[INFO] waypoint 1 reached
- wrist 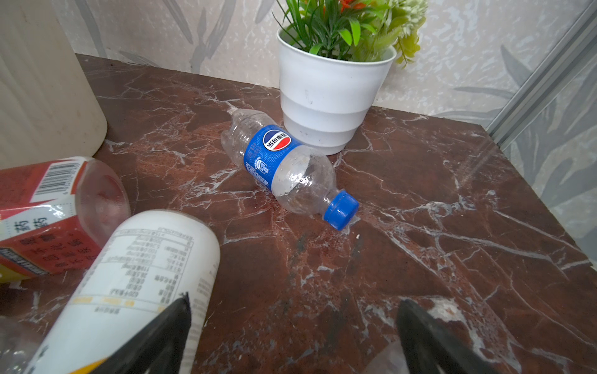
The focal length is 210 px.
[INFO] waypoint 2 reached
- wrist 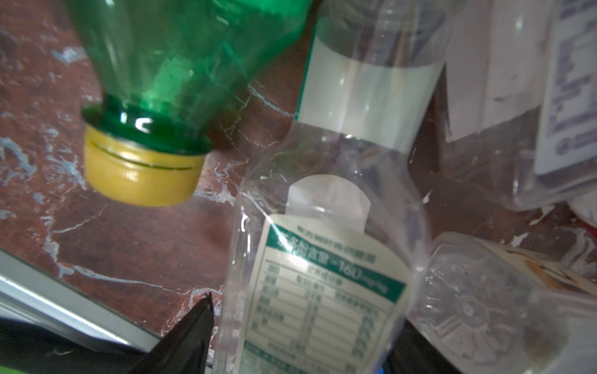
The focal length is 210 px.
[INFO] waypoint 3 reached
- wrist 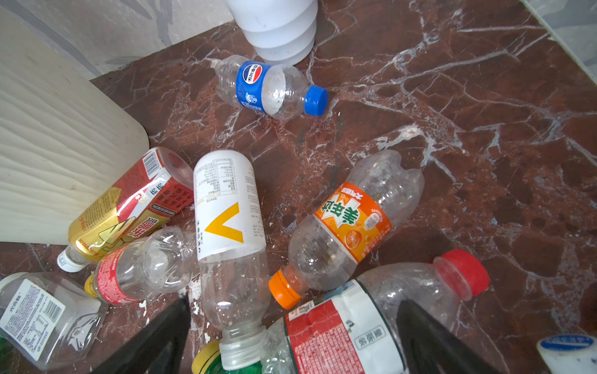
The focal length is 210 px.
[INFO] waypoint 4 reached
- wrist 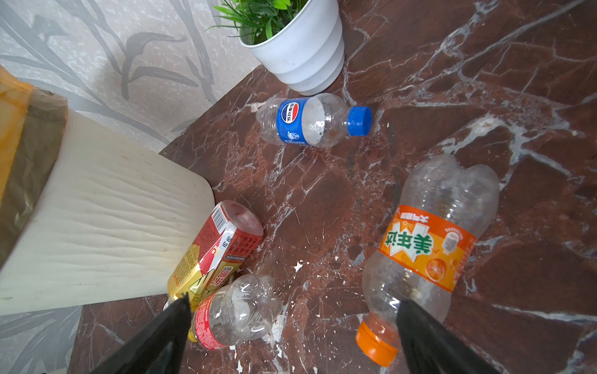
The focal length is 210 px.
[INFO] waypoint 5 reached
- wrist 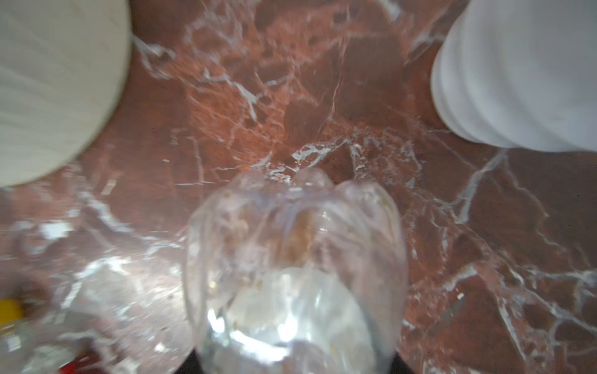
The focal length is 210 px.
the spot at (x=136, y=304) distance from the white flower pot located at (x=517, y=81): 11 inches
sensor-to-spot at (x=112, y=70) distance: 6 inches
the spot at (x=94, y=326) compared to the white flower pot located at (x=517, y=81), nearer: the white flower pot located at (x=517, y=81)
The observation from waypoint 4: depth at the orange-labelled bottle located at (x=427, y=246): 6 inches
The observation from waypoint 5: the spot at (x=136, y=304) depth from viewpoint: 7 inches
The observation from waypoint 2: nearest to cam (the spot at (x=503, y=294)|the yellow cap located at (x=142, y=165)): the yellow cap located at (x=142, y=165)
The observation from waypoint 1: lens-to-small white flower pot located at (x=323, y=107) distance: 9 inches
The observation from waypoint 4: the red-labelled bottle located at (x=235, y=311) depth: 8 inches
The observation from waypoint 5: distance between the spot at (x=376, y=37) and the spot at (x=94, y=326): 12 inches
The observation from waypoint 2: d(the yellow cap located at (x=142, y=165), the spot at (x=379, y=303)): 3 inches
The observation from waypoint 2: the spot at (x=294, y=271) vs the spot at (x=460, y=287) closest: the spot at (x=294, y=271)
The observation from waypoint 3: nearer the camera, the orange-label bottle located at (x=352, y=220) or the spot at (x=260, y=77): the orange-label bottle located at (x=352, y=220)
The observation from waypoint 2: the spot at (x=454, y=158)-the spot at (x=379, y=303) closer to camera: the spot at (x=379, y=303)
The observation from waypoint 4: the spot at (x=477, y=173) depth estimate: 6 inches
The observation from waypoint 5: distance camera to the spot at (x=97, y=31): 5 inches
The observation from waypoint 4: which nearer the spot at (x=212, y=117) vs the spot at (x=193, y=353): the spot at (x=193, y=353)
